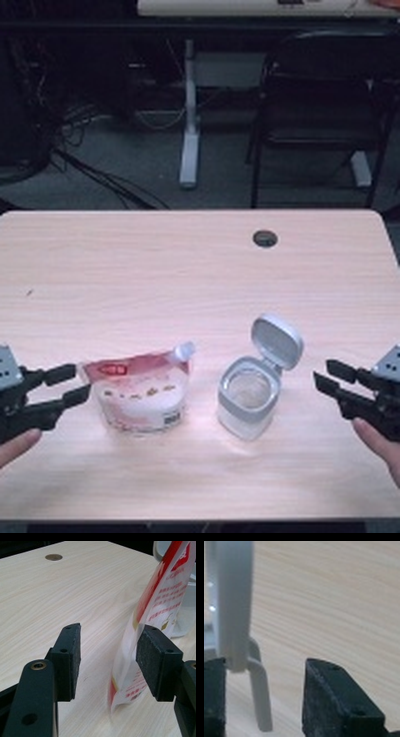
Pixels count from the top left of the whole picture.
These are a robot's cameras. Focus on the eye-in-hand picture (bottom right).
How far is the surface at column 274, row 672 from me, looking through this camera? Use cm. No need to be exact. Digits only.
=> 30
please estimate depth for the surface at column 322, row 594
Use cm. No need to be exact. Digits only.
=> 39
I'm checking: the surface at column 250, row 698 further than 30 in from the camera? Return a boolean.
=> false
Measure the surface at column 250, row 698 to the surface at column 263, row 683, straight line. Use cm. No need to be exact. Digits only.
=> 8
